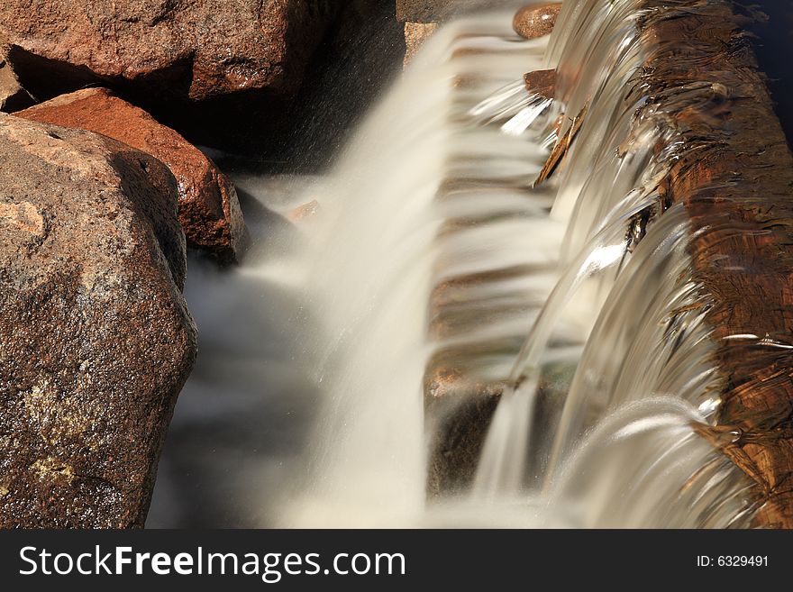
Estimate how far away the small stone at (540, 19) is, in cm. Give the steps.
Opposite edges: (512, 20), (556, 20)
Real size: about 28.1 cm
Apparent size = 556 - 512 = 44 px
Focal length: about 930 px
Distance from the camera = focal length * real size / apparent size = 930 * 28.1 / 44 = 593.9 cm
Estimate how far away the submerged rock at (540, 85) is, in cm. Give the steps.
Opposite edges: (524, 82), (556, 82)
Real size: about 17.9 cm
Apparent size = 556 - 524 = 32 px
Distance from the camera = focal length * real size / apparent size = 930 * 17.9 / 32 = 520.2 cm
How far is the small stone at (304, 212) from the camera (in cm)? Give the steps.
Opposite edges: (288, 218), (318, 203)
Real size: about 20.8 cm
Apparent size = sqrt((318 - 288)^2 + (218 - 203)^2) = 34 px
Distance from the camera = focal length * real size / apparent size = 930 * 20.8 / 34 = 568.9 cm
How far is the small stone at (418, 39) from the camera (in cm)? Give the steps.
Opposite edges: (437, 24), (403, 65)
Real size: about 35.8 cm
Apparent size = sqrt((437 - 403)^2 + (65 - 24)^2) = 53 px
Distance from the camera = focal length * real size / apparent size = 930 * 35.8 / 53 = 628.2 cm
